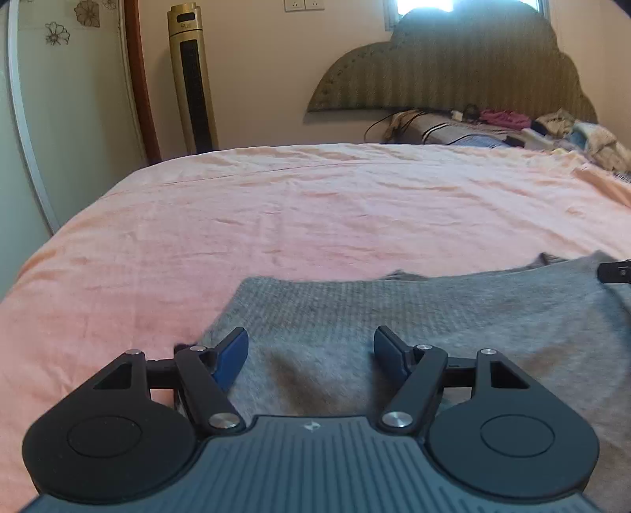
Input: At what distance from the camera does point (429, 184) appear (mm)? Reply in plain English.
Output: Point (429, 184) lies at roughly 359 mm from the camera.
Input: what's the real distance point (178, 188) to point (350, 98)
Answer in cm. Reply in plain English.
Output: The real-world distance between point (178, 188) and point (350, 98) is approximately 97.0 cm.
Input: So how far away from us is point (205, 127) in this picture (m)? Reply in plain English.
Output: Looking through the camera, point (205, 127) is about 0.942 m away.
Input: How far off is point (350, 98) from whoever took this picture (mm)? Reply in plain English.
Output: The z-distance from the camera to point (350, 98) is 1091 mm.
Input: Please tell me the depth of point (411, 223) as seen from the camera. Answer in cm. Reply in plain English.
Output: Point (411, 223) sits 28.3 cm from the camera.
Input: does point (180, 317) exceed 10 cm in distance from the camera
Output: yes
